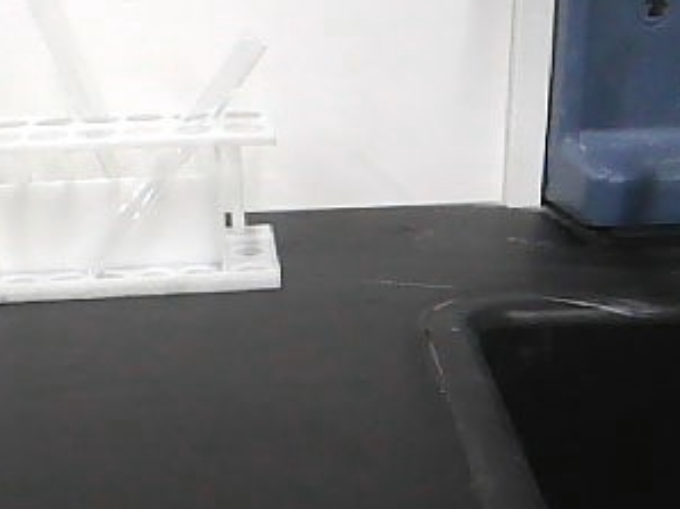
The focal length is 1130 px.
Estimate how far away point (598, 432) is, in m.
0.661
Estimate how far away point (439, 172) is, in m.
0.828
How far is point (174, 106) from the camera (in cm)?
80.6
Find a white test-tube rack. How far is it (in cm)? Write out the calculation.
Pixel: (55, 179)
Edges: (84, 120), (91, 298)
Apparent span = √((91 - 84)² + (298 - 120)²) = 178 px
True span ≈ 10.7 cm
Distance from the camera = focal length · true span / apparent span = 1130 · 10.7 / 178 = 67.9 cm
